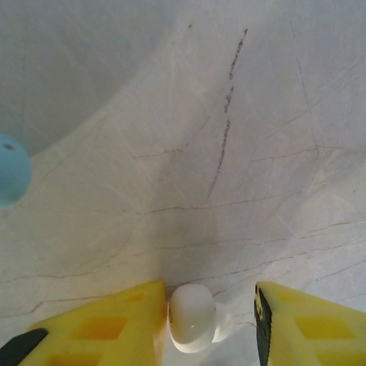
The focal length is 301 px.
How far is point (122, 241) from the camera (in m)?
0.081
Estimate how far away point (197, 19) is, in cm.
6.8
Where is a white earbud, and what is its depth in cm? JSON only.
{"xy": [192, 318], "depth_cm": 8.9}
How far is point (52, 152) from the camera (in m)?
0.065
